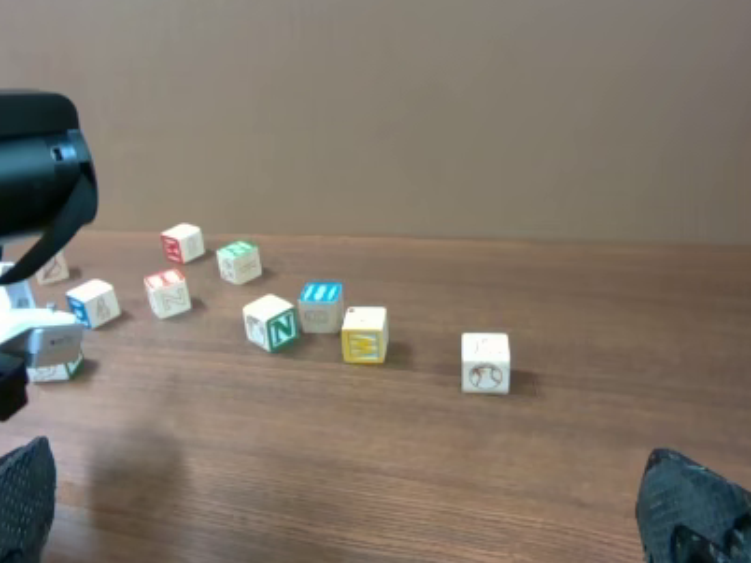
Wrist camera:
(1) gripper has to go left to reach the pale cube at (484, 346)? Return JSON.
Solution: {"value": false}
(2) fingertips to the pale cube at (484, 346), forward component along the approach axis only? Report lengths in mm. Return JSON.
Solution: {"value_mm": 266}
